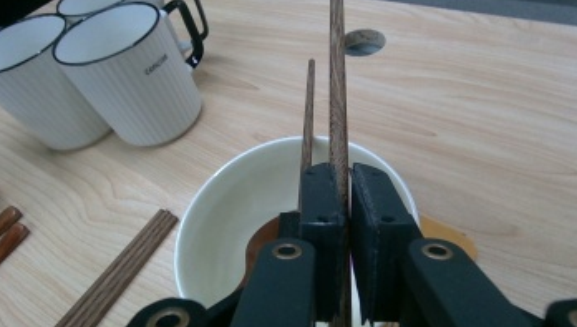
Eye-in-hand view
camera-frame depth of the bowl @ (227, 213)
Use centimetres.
21.5 cm

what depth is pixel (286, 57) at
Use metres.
0.387 m

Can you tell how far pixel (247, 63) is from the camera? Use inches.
15.5 in

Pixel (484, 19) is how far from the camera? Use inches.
14.1 in

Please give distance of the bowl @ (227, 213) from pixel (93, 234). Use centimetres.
14.1 cm

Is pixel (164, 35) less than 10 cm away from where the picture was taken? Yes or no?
no

